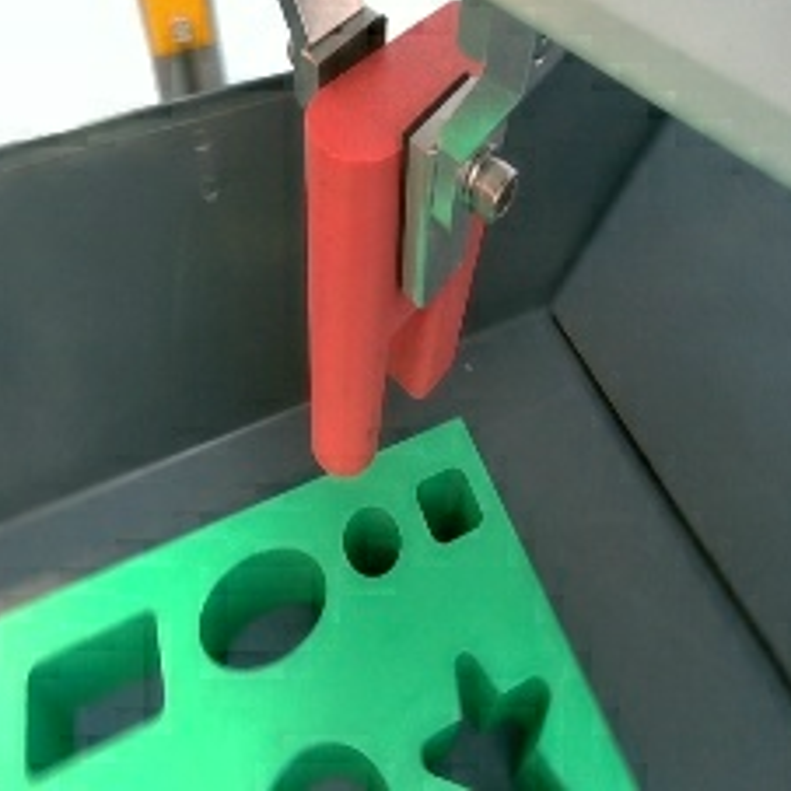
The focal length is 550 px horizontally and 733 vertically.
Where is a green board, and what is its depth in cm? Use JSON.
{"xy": [407, 603], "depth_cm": 23.5}
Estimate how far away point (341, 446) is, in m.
0.167
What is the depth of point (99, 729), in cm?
24.9
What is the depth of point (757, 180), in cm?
30.0
